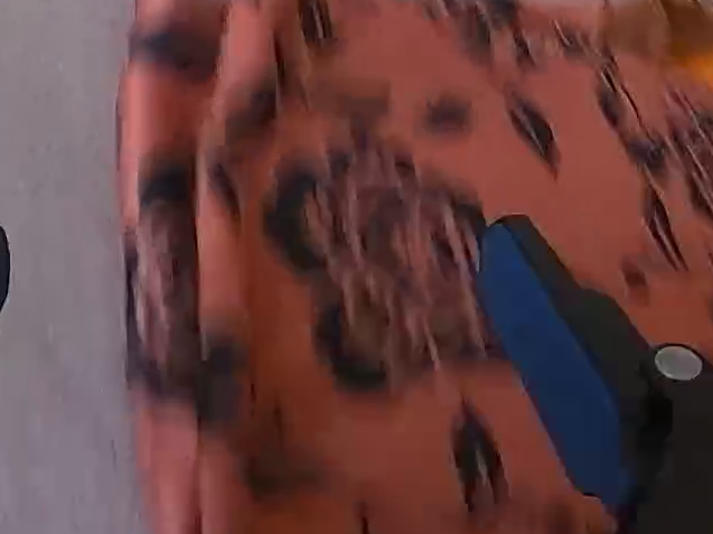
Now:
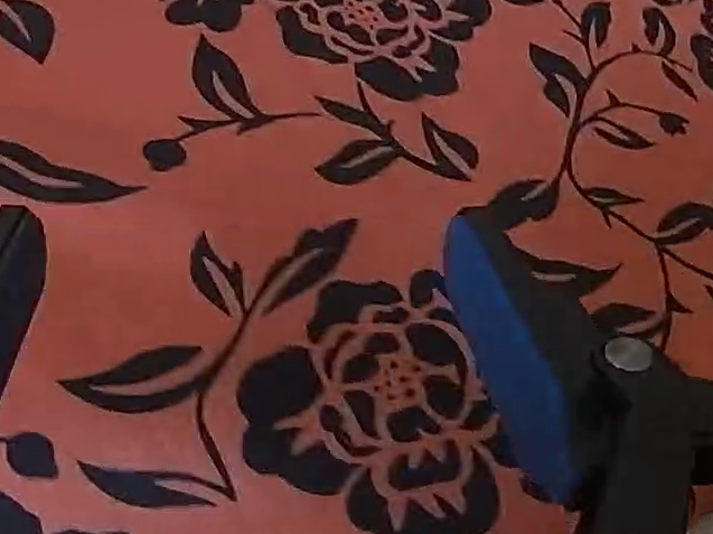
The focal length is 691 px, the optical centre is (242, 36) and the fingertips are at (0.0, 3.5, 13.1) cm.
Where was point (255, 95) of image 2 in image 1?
[679, 243]
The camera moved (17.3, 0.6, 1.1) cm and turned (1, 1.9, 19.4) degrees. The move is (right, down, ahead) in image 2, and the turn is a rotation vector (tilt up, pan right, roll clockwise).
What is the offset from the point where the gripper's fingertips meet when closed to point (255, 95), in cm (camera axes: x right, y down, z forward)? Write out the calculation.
Same point in image 1: (679, 243)
Lens distortion: too large to triangulate
Estimated depth ≈ 21.0 cm
Right of the camera = (x − centre x) × depth ÷ focal length = (255 − 242) × 21.0 ÷ 691 = 0.4 cm
Down from the camera = (y − centre y) × depth ÷ focal length = (95 − 36) × 21.0 ÷ 691 = 1.8 cm
From the fingertips = (right, down, depth) − fingertips = (0.4, 1.8, 21.0) − (0.0, 3.5, 13.1) = (0.4, -1.7, 7.9) cm
Between the fingers? no
